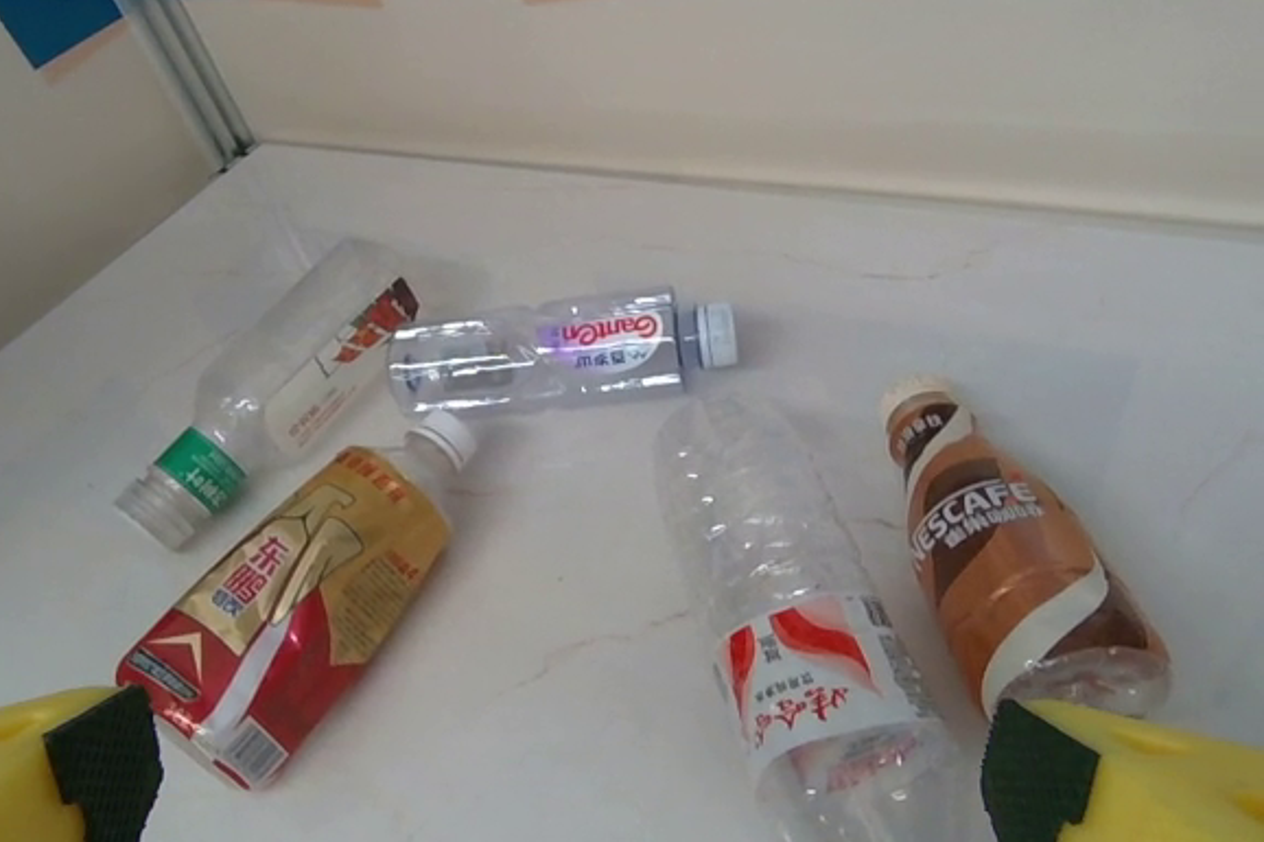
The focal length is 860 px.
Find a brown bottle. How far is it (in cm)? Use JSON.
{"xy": [1042, 624], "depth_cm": 26.1}
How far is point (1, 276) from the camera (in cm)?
72.7
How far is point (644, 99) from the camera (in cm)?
59.6
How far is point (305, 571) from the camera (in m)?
0.351
